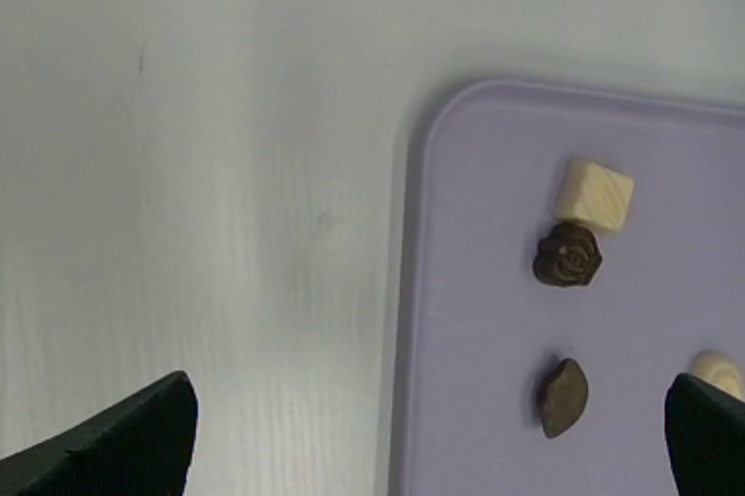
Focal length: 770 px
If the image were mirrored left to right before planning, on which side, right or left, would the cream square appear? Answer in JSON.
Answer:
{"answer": "left"}
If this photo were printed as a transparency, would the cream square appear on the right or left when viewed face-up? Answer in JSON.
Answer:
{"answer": "right"}
